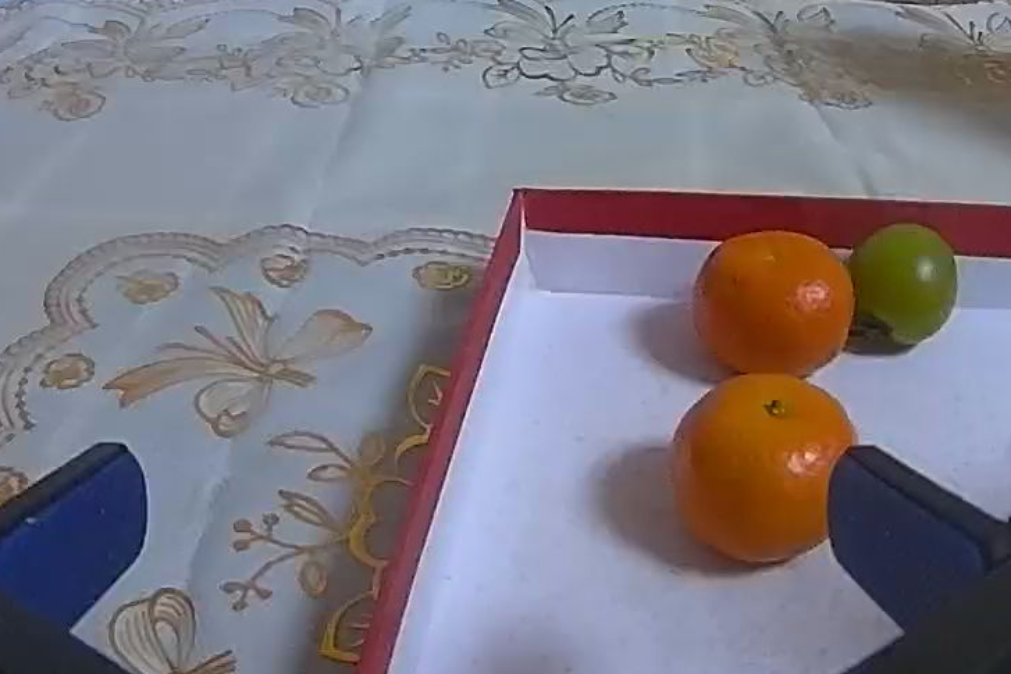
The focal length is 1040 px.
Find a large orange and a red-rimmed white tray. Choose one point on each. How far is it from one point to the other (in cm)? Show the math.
Large orange: at (761, 448), depth ≈ 20.9 cm
Red-rimmed white tray: at (544, 598), depth ≈ 21.6 cm
Offset in the image plane ≈ 5.7 cm
Depth offset = 21.6 − 20.9 = 0.7 cm
Total distance = √(offset in the image plane² + depth offset²) = √(5.7² + 0.7²) = 5.7 cm
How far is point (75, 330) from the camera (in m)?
0.310
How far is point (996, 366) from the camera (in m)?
0.275
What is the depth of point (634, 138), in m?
0.425
